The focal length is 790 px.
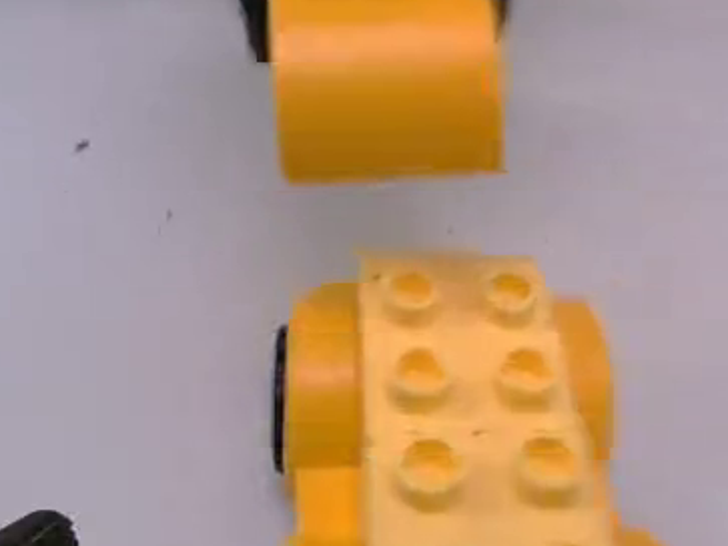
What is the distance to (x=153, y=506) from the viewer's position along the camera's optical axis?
14.5cm

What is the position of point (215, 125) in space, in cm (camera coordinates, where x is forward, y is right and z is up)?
(22.6, -4.1, 4.1)

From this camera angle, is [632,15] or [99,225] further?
[632,15]

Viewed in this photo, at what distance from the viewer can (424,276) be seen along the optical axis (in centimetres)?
13.1

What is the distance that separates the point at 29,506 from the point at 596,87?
20.1 centimetres

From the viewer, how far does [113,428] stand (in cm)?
15.6

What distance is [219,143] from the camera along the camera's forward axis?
221 mm

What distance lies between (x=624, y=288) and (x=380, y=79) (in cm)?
10.7

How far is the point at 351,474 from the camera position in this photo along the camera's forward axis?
4.92 inches

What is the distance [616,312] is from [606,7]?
0.162 meters

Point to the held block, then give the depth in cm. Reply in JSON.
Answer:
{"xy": [386, 75], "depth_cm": 10.7}

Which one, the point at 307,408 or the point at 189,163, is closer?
the point at 307,408

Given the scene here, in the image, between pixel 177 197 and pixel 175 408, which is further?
pixel 177 197

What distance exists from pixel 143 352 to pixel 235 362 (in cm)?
1.9

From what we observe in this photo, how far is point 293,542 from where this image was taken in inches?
4.56

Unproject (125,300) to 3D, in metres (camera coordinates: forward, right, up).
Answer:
(0.179, -0.052, -0.006)

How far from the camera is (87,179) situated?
20.7 cm

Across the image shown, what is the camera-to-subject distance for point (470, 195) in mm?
210
